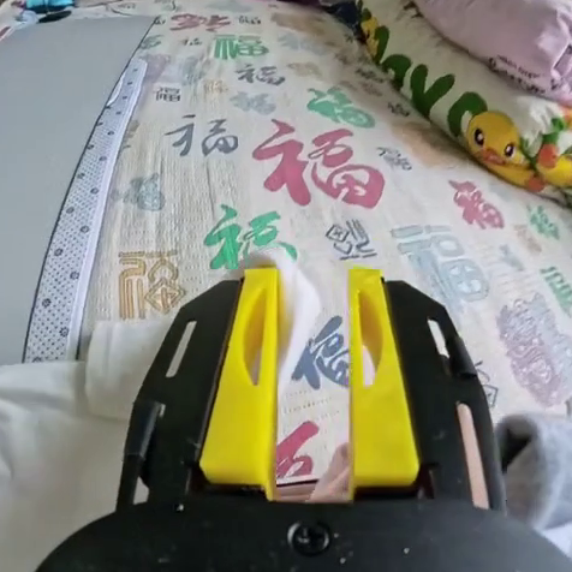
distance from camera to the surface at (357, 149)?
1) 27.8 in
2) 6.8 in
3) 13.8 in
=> 1
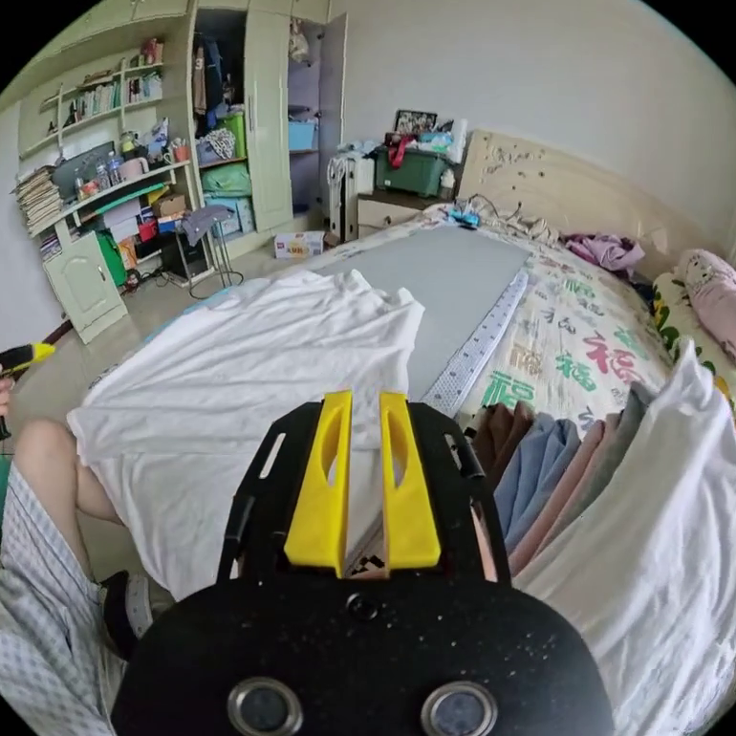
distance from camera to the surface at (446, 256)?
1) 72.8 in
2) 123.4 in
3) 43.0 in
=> 3
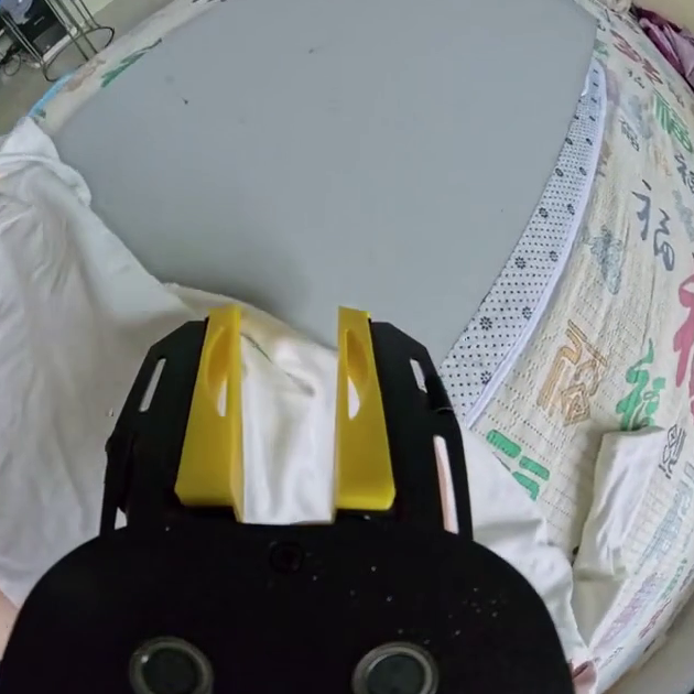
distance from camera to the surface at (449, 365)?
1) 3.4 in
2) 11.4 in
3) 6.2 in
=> 2
